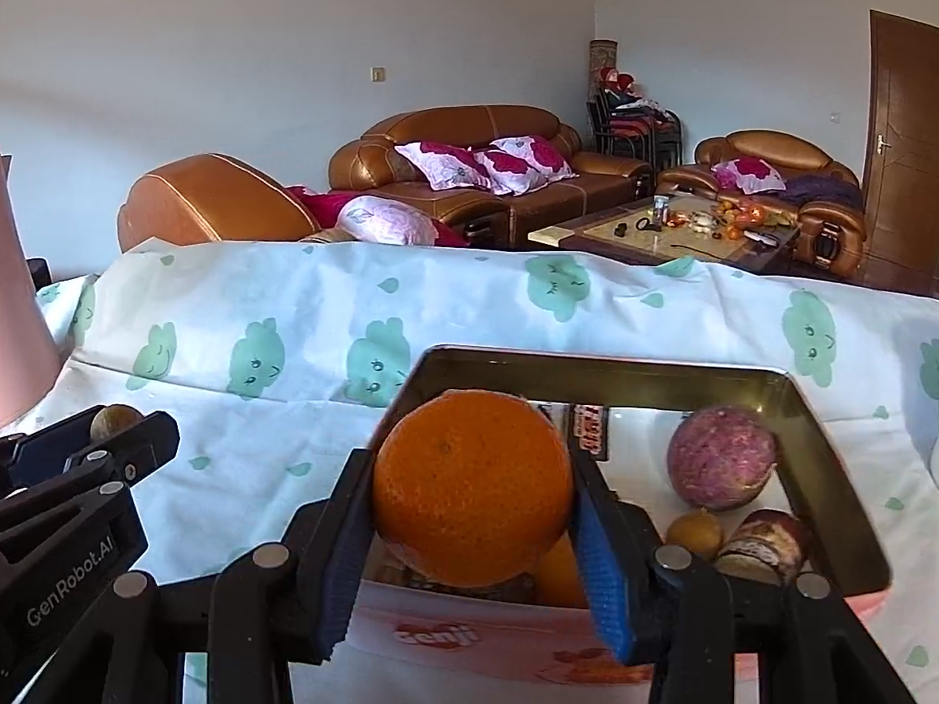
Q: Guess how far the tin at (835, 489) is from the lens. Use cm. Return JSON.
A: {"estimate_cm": 15.5}
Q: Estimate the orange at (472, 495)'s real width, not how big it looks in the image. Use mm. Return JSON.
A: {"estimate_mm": 42}
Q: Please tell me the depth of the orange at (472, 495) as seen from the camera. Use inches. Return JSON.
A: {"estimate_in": 3.7}
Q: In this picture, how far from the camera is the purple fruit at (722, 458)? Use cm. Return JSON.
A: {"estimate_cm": 17.8}
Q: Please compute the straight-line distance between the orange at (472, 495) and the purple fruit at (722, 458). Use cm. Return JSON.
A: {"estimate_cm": 13.6}
